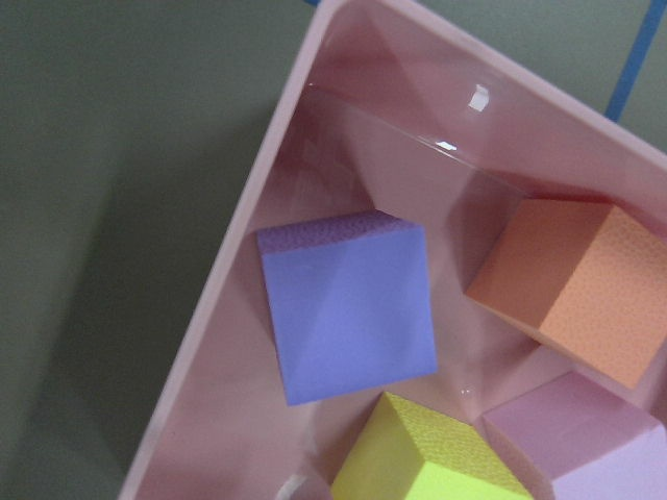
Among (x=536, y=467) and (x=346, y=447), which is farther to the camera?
(x=346, y=447)

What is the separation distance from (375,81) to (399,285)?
0.263 ft

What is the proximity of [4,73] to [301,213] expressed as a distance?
0.138 m

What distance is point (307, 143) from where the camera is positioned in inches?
9.03

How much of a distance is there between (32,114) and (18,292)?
3.10 inches

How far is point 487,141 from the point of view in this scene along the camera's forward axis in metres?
0.204

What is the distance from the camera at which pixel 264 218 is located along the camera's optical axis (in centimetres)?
23.2

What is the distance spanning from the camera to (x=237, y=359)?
24.1 centimetres

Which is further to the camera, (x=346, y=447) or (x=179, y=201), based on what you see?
(x=346, y=447)

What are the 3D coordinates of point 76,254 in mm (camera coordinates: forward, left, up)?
(218, 116, -1)

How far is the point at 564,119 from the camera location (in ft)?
0.497

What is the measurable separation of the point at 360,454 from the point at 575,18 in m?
0.255

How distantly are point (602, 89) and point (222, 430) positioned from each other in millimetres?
273

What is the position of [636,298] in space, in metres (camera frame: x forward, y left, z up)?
(0.211, -0.132, -0.020)

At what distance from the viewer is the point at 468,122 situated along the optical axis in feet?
0.627

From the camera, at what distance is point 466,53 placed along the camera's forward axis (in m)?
0.135

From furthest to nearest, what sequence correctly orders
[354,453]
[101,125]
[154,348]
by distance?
[354,453] → [154,348] → [101,125]

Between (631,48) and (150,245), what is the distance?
0.272 m

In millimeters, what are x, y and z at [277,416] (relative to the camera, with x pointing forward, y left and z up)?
(252, 29, -85)

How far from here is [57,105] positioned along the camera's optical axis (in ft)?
0.675

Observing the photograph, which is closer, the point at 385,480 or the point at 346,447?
the point at 385,480

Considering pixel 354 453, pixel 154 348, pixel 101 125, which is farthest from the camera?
pixel 354 453

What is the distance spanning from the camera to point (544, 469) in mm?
233
